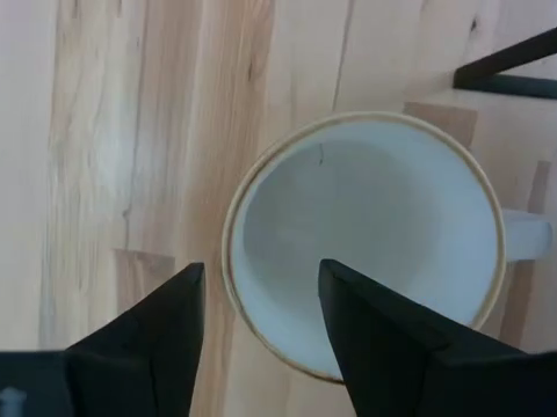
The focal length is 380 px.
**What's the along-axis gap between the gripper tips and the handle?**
12.6 centimeters or so.

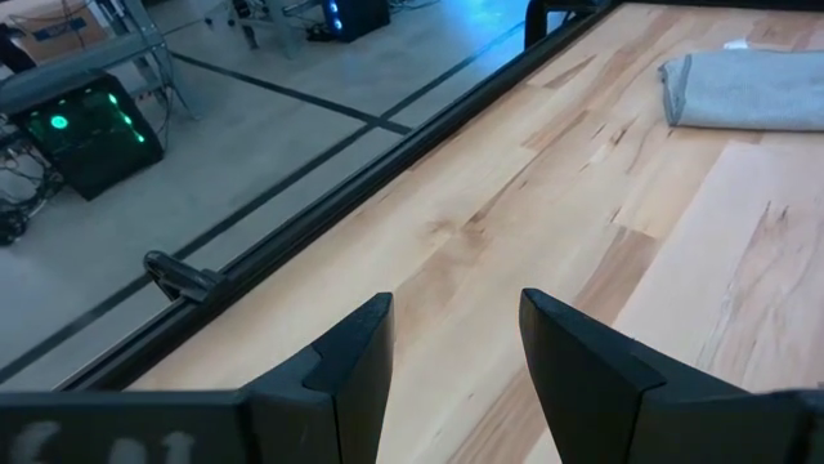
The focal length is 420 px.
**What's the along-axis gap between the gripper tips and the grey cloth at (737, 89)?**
32.2 centimeters or so.

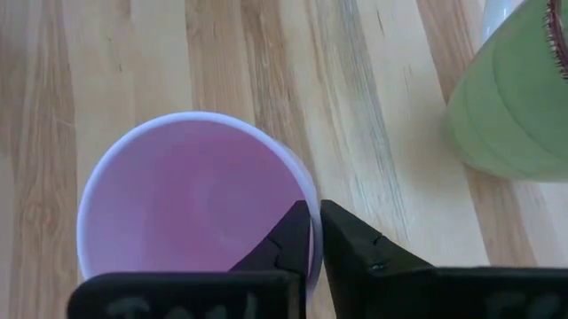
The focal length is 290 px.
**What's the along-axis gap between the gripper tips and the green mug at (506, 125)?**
2.5 centimeters or so.

